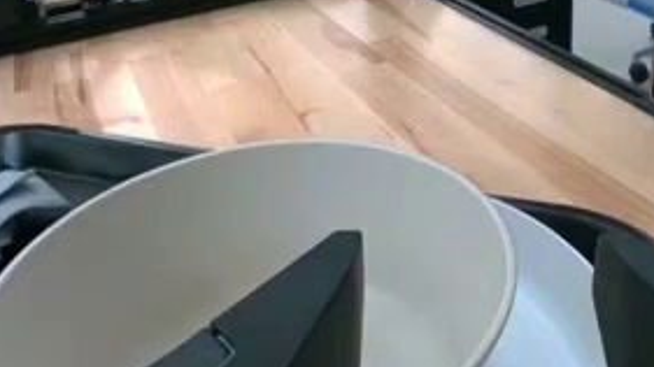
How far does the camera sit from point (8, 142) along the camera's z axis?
1.673 feet

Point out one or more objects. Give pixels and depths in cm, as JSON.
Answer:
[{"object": "bowl", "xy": [173, 265], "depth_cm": 32.8}]

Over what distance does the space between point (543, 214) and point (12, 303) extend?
0.758 feet

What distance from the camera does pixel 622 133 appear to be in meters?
0.436

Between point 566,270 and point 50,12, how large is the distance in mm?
559

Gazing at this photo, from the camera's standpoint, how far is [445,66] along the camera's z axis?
21.71 inches

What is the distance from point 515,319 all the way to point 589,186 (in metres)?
0.121

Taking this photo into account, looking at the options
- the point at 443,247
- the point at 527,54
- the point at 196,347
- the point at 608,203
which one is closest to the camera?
the point at 196,347

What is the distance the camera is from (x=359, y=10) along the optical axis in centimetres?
67.3

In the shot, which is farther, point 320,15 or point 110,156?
point 320,15

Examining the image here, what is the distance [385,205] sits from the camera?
32.8cm

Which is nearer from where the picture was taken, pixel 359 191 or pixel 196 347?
pixel 196 347

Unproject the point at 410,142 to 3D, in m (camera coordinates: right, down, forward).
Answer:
(0.053, -0.025, 0.464)

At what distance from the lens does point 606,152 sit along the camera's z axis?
42.1 cm

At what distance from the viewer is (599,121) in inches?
17.76

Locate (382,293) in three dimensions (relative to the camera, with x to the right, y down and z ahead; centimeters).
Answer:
(2.5, 4.7, 32.5)

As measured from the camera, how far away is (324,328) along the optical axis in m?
0.079

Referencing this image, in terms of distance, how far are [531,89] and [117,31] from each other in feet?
1.261
